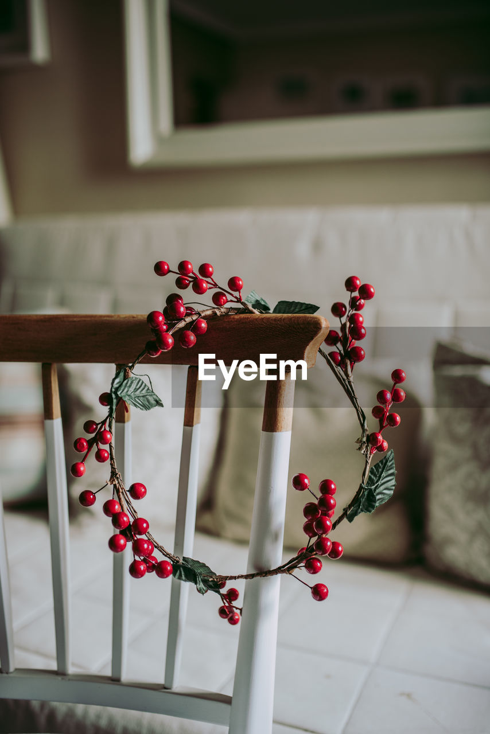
camera proximity the white chair spindle seen at (183, 523) vs pixel (483, 406) = the white chair spindle seen at (183, 523)
the wreath seen at (147, 401) vs pixel (436, 621) nearer camera = the wreath seen at (147, 401)
distance from the berry cluster seen at (317, 530) to the wreath seen at (147, 401) = 0.201 metres
the berry cluster seen at (317, 530) z distance from camera = 0.858 metres
measured depth of pixel (270, 588) = 0.903 metres
pixel (120, 345) camera range = 0.924 metres
